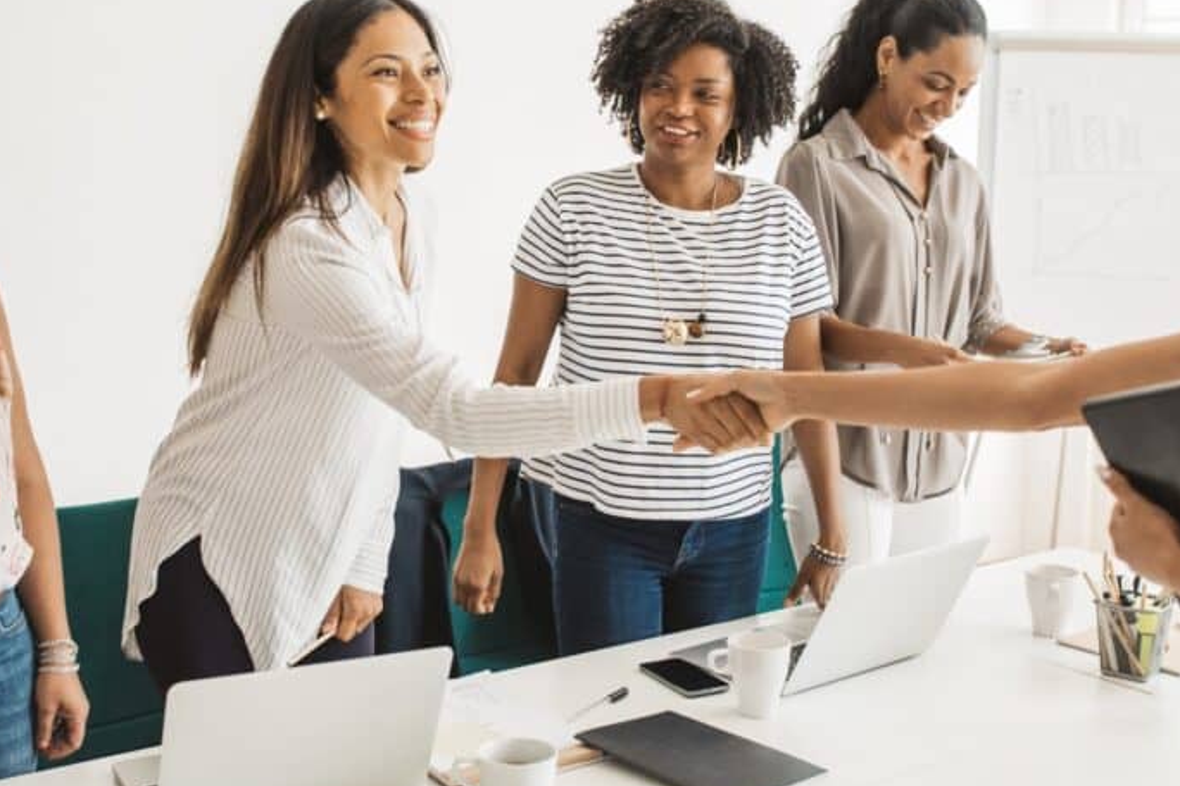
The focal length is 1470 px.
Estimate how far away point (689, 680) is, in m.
1.92
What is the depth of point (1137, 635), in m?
1.96
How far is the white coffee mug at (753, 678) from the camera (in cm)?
177.9
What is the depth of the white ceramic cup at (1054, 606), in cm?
216.8
